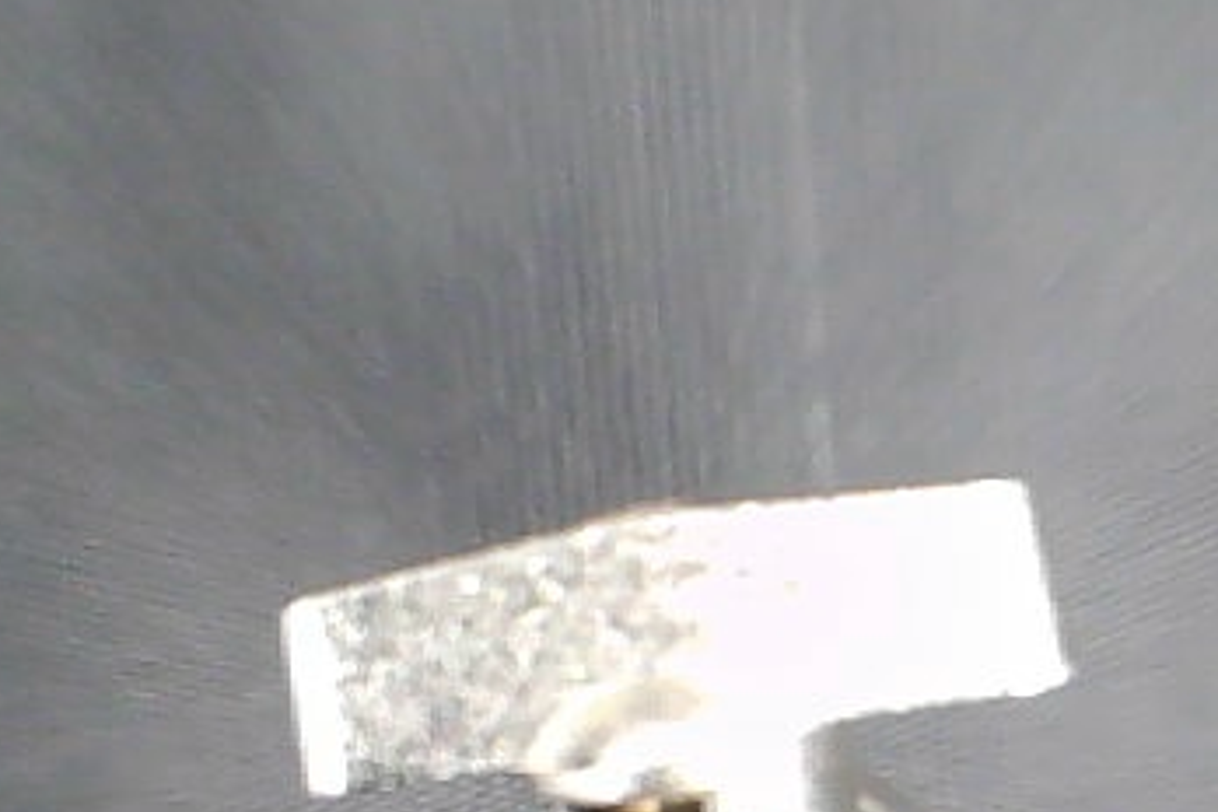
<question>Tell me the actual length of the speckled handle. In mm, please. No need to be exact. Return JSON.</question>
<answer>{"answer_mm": 51}</answer>
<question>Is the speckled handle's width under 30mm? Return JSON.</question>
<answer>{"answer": true}</answer>
